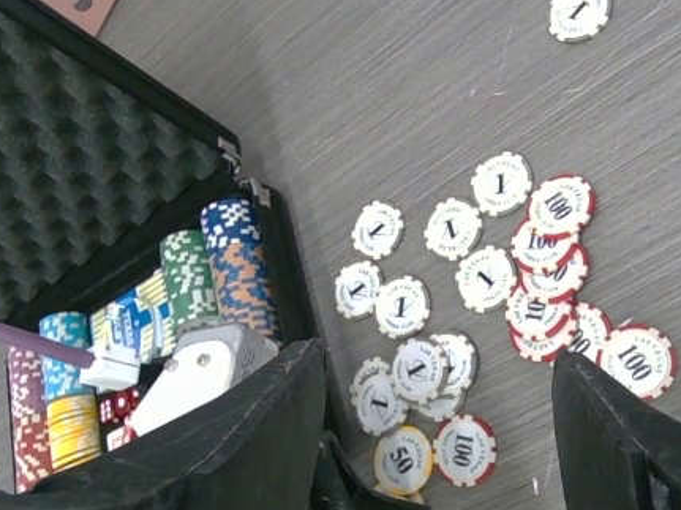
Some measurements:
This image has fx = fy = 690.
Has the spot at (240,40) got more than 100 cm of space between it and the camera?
No
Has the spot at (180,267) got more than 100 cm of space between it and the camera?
No
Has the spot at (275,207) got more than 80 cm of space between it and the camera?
No
